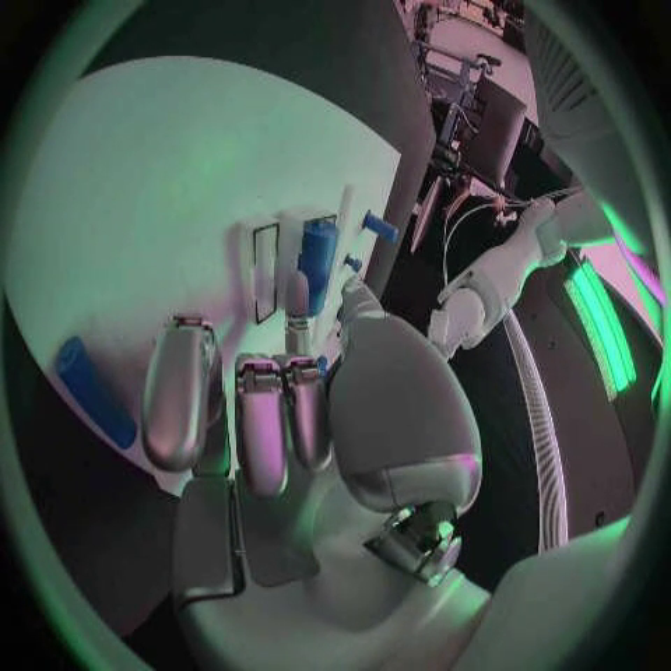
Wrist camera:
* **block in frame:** Yes
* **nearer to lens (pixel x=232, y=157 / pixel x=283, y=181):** Pixel x=232, y=157
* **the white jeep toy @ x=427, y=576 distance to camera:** Not in the image
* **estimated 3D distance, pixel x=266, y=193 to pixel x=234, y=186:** 2.2 cm
